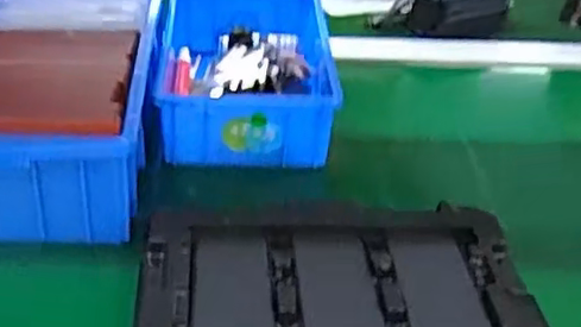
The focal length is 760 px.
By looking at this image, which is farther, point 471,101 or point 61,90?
point 471,101

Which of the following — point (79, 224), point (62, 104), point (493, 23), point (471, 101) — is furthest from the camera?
point (471, 101)

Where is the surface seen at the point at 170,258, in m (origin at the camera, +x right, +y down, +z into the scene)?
(-0.071, 0.056, 0.445)

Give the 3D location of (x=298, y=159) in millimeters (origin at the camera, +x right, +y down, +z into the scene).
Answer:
(6, -3, 562)

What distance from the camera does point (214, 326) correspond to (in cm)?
40.1

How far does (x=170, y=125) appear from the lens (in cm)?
54.5

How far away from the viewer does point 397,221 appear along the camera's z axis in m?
0.487

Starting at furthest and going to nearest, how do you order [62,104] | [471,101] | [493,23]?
[471,101] → [493,23] → [62,104]

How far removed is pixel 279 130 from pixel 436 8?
27.4 centimetres

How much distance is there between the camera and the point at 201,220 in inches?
18.94

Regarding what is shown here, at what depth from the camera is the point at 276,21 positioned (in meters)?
0.693

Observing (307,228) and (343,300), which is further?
(307,228)

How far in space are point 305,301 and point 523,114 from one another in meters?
0.606

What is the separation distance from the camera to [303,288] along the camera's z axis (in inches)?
16.95

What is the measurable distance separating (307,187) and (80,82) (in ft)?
0.600

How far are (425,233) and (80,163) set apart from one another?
0.713 feet

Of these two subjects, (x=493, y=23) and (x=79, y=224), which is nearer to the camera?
(x=79, y=224)

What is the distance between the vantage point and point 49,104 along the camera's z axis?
532mm

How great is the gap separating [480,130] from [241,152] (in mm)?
531

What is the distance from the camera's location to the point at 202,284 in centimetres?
42.9

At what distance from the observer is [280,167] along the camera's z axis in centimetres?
56.6

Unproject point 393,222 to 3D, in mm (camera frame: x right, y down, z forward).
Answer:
(65, 37, 485)

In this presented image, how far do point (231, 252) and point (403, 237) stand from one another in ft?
0.351
